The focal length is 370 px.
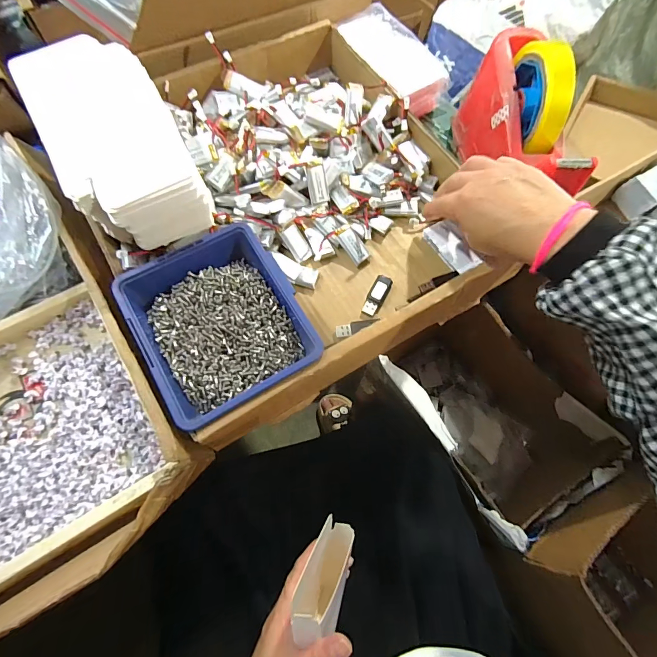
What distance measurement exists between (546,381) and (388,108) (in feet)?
2.067

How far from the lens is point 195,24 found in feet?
1.401

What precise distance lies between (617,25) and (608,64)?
0.255 ft

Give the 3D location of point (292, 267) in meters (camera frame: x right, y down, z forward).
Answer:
(-0.035, -0.060, 0.365)

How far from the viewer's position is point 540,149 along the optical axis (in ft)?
1.134

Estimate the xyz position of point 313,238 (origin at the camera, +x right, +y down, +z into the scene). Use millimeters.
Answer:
(-15, -94, 387)

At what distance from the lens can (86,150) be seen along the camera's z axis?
0.991 ft

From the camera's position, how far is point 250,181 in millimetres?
397

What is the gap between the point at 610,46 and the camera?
90.4 cm

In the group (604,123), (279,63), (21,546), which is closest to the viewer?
(21,546)

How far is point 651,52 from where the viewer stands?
85.8 centimetres

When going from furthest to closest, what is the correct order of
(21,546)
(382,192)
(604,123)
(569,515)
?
(604,123), (569,515), (382,192), (21,546)

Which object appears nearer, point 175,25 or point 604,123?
point 175,25

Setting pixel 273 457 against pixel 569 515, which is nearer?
pixel 273 457

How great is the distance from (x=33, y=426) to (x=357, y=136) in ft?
1.353

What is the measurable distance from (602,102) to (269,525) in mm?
1162

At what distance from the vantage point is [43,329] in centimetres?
33.7

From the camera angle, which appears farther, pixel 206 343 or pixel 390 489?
pixel 390 489

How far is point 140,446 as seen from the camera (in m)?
0.302

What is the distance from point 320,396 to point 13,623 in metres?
0.833

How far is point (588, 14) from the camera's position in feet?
2.904

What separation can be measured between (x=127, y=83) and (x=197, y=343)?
23.8cm

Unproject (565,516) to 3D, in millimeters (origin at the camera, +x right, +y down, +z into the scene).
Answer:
(424, 336, 664)
